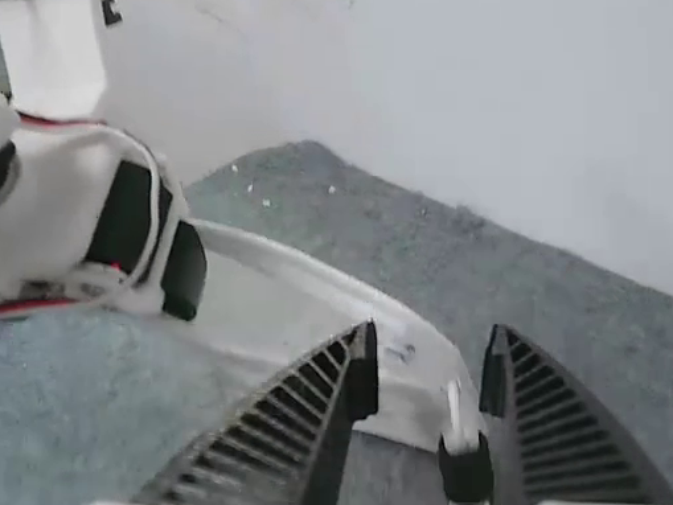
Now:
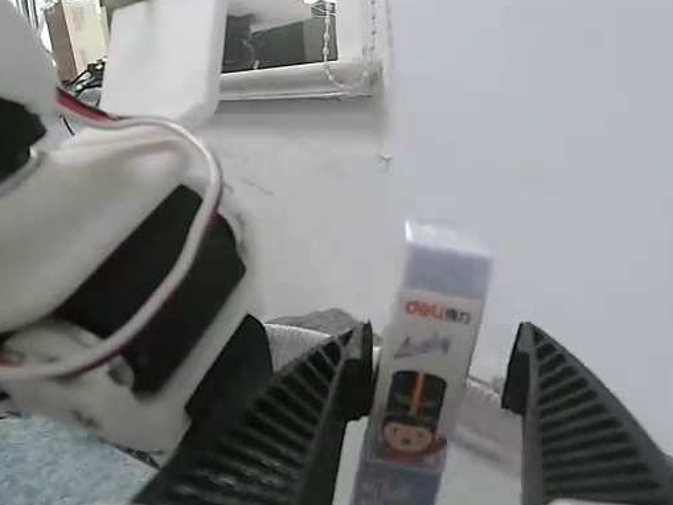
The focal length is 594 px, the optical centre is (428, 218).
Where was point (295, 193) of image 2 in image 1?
[257, 28]
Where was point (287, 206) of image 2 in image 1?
[250, 41]
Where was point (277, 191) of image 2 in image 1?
[237, 24]
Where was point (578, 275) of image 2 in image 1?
[531, 122]
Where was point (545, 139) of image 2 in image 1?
out of view
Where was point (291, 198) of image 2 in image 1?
[253, 33]
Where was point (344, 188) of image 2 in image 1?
[307, 26]
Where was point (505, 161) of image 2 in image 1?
[466, 11]
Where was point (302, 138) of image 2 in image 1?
out of view
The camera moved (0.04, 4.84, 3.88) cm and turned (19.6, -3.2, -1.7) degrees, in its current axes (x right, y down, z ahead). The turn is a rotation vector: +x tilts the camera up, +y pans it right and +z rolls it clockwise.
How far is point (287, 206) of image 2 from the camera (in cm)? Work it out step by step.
Match in image 1: (250, 41)
Lens distortion: small
Corrected for the turn = (250, 41) rotated by (-19.6, 3.2, 1.7) degrees = (294, 246)
Shift in y = 246 − 206 = 40 px
Pixels from centre = 246 − 218 = 28 px
Depth = (focal length × move down − pixels from centre × move ahead) / shift = (594 × 4.84 − 28 × 3.88) / 40 = (2874.96 − 108.64) / 40 = 2766.32 / 40 = 69.2 cm
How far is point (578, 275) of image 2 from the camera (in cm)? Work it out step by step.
Match in image 1: (531, 122)
Lens distortion: small
Corrected for the turn = (531, 122) rotated by (-19.6, 3.2, 1.7) degrees = (566, 331)
Shift in y = 331 − 275 = 56 px
Pixels from centre = 331 − 218 = 113 px
Depth = (focal length × move down − pixels from centre × move ahead) / shift = (594 × 4.84 − 113 × 3.88) / 56 = (2874.96 − 438.44) / 56 = 2436.52 / 56 = 43.5 cm
